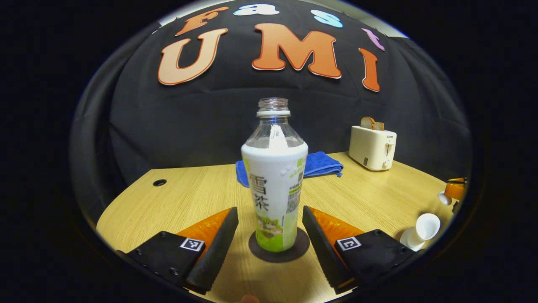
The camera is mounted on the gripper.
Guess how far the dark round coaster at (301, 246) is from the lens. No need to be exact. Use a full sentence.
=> The dark round coaster at (301, 246) is at a depth of 13 centimeters.
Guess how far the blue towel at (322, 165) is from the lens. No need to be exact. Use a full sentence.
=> The blue towel at (322, 165) is at a depth of 38 centimeters.
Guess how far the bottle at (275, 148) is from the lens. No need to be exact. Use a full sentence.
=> The bottle at (275, 148) is at a depth of 9 centimeters.
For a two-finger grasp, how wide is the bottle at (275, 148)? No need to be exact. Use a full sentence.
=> The bottle at (275, 148) measures 4 centimeters across.
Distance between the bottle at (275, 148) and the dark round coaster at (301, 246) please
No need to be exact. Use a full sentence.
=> The distance of the bottle at (275, 148) from the dark round coaster at (301, 246) is about 16 centimeters.
